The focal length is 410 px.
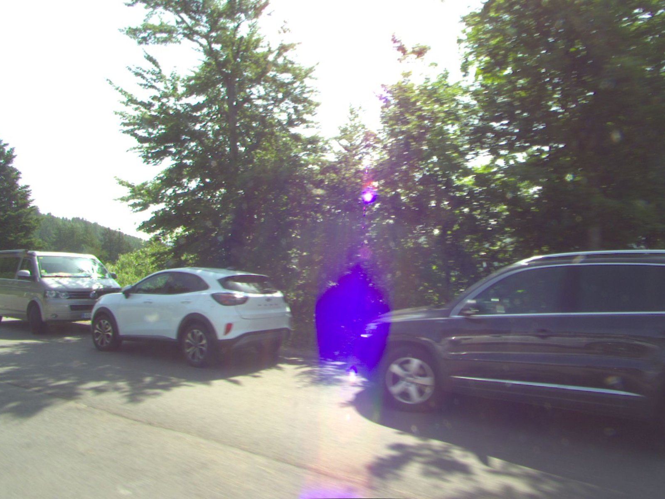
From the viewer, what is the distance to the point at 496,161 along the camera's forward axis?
8.77 metres

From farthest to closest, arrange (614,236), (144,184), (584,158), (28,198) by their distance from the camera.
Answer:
(28,198) → (144,184) → (614,236) → (584,158)

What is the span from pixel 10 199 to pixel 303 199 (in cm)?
3100

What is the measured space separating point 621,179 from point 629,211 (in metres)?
1.57

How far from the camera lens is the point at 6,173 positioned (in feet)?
104

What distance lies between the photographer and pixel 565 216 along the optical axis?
598 centimetres

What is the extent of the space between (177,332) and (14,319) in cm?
941

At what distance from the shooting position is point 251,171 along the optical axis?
10.3 meters

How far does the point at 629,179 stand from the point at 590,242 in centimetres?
137

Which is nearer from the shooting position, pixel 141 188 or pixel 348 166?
pixel 348 166

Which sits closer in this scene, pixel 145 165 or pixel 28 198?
pixel 145 165

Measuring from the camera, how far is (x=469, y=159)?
722 cm

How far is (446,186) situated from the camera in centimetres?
806

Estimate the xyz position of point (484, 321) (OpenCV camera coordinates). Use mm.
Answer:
(1500, 683, 3921)

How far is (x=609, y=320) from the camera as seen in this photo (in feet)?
11.0

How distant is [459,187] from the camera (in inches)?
318

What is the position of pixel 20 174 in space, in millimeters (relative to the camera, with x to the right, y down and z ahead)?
(-24181, -5604, 33340)

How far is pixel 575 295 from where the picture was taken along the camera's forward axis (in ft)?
11.7

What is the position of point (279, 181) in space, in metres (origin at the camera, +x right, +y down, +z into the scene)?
(-1.21, -1.52, 9.54)

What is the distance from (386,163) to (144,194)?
27.3 ft

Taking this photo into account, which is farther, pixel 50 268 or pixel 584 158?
pixel 50 268

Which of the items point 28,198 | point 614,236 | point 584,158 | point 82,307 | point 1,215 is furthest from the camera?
point 28,198

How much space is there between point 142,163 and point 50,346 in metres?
4.67
